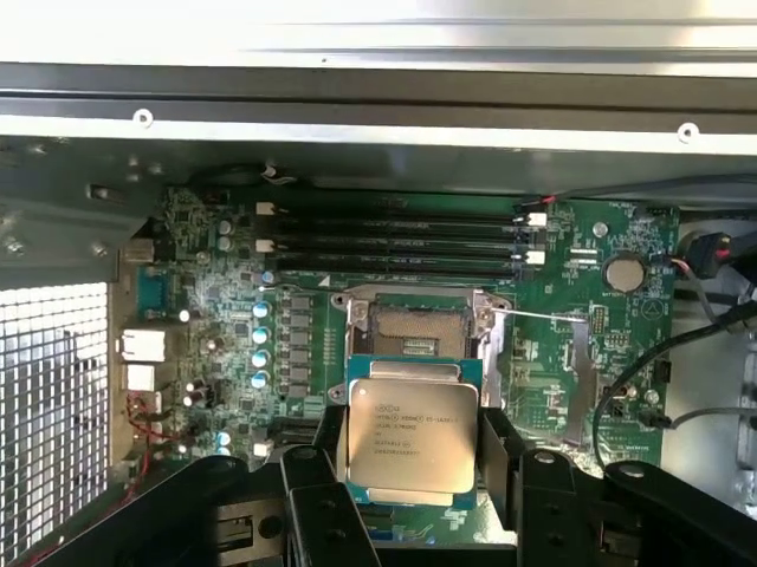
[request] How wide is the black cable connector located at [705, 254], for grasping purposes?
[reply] 2.3cm.
